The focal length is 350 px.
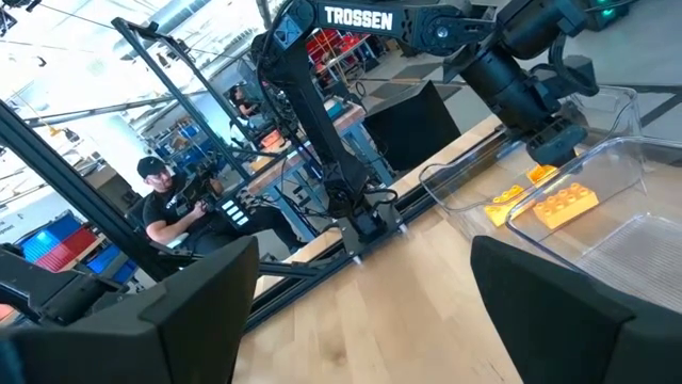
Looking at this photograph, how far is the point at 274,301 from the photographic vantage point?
68.3 cm

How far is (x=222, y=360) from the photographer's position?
0.079 metres

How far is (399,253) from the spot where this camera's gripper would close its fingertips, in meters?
0.500

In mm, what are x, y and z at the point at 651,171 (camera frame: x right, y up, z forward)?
(382, 23, 413)

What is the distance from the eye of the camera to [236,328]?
85 mm

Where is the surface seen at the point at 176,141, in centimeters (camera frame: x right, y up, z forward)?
(-215.7, 64.3, 451.3)

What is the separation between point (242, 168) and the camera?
195.7cm

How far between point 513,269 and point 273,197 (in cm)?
182.8

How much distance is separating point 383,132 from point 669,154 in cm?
218.6

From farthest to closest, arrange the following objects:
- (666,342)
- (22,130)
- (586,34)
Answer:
1. (586,34)
2. (22,130)
3. (666,342)

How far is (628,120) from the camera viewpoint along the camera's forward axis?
1.256 feet

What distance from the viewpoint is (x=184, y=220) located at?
184.2 cm

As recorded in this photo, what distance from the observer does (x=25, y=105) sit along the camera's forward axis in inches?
145.97

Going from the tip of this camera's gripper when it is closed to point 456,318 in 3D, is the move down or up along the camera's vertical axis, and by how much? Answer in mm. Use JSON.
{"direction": "down", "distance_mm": 139}

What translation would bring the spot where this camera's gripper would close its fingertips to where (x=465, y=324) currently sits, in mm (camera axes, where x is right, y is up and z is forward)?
(138, -140, 292)

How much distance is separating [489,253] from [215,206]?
1989 mm

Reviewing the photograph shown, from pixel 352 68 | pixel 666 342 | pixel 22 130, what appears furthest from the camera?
pixel 352 68

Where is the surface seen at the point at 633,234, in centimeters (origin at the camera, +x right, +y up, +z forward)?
(31.8, -4.8, 36.5)

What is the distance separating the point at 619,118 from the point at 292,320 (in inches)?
22.16

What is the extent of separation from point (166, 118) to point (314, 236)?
138.32 inches

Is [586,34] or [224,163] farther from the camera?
[586,34]

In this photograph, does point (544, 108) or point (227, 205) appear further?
point (227, 205)

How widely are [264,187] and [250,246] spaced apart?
1783 mm

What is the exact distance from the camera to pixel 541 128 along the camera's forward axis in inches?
15.63

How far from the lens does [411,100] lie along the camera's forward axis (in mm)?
2352

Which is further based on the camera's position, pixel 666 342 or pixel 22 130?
pixel 22 130

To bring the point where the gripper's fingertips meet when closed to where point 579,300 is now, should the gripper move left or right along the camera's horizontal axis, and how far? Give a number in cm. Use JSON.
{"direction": "right", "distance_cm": 3.6}
